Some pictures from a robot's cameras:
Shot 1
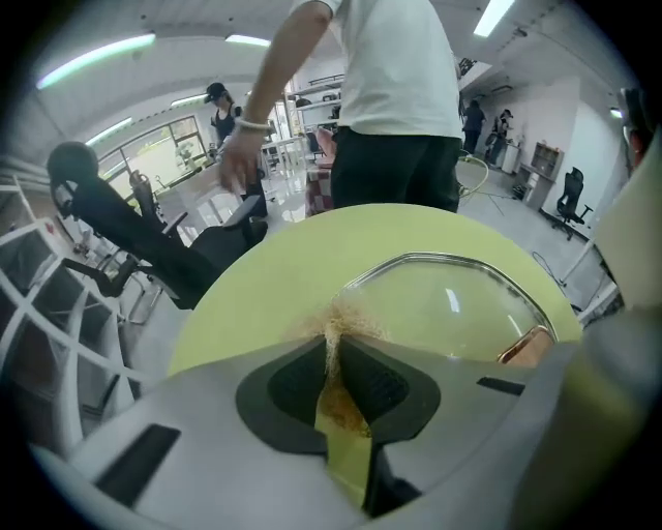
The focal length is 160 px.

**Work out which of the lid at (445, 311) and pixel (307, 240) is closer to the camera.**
lid at (445, 311)

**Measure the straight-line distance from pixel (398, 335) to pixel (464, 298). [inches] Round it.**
4

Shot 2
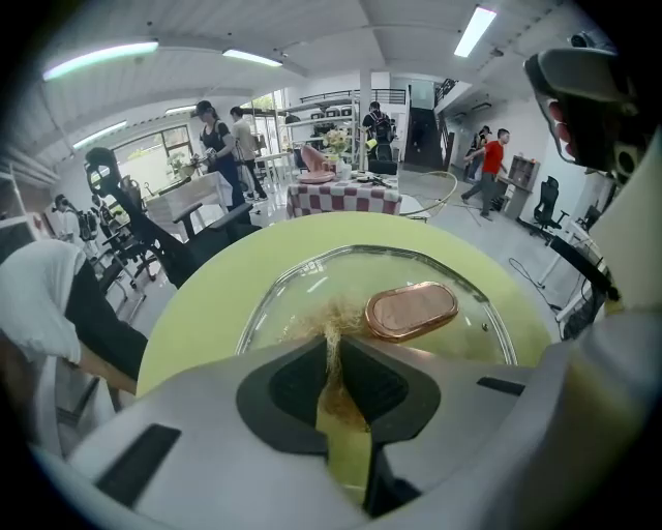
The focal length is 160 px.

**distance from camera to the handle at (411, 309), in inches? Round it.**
4

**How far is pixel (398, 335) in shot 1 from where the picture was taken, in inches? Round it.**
5

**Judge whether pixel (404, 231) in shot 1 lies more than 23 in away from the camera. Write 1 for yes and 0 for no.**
0

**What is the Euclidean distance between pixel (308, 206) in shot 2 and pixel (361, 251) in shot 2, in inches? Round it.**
29

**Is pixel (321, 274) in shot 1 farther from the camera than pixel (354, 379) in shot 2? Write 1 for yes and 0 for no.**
1

